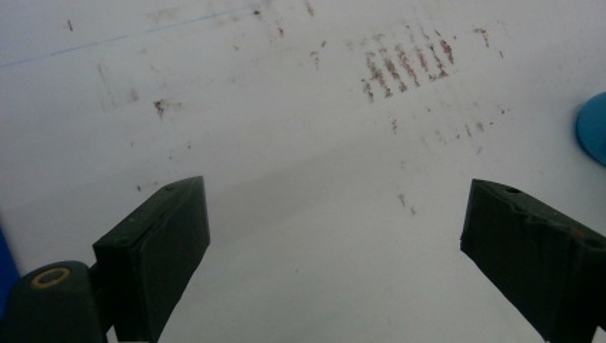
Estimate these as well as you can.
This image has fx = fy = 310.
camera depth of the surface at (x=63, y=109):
15cm
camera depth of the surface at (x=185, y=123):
16cm
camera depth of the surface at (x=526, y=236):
7cm
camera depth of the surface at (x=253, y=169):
17cm
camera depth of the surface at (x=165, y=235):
7cm
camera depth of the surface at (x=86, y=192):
15cm
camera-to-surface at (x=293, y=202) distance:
17cm
